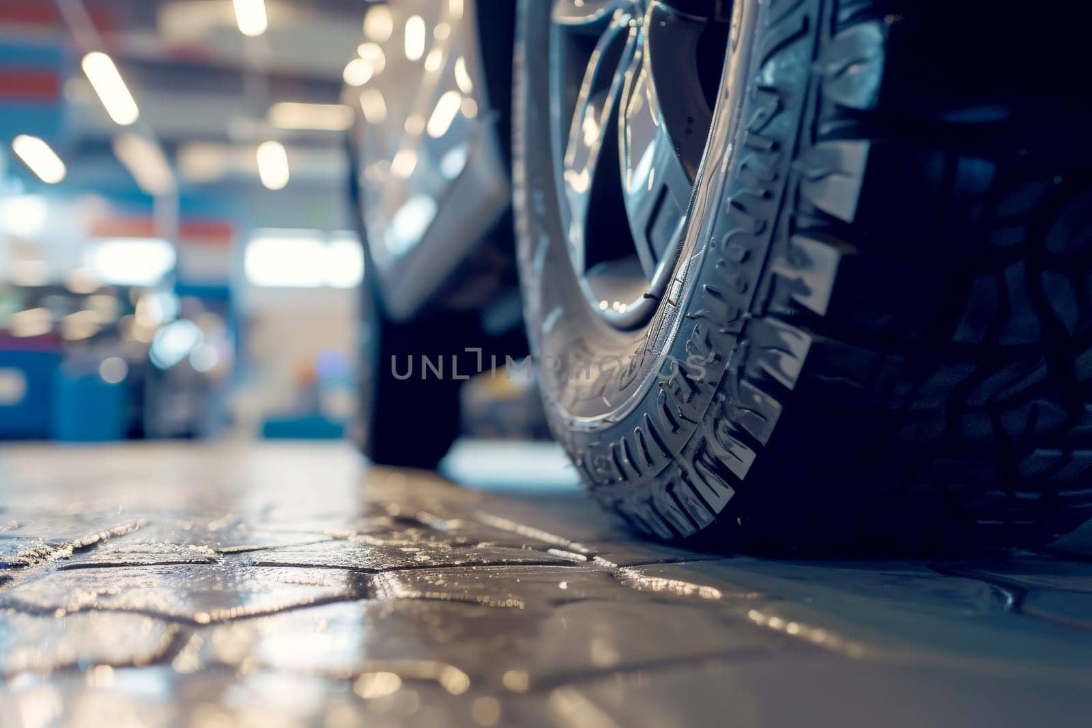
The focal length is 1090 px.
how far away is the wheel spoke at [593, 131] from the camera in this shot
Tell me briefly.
80.3 cm, roughly.
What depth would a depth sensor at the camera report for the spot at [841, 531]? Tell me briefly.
76.6 cm or so.
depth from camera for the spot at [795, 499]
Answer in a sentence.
The camera is 75.9 cm from the spot at [795, 499].
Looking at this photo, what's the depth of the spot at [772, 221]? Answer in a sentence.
It's roughly 74.3 cm from the lens.
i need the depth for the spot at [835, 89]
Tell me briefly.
73.6 cm, roughly.
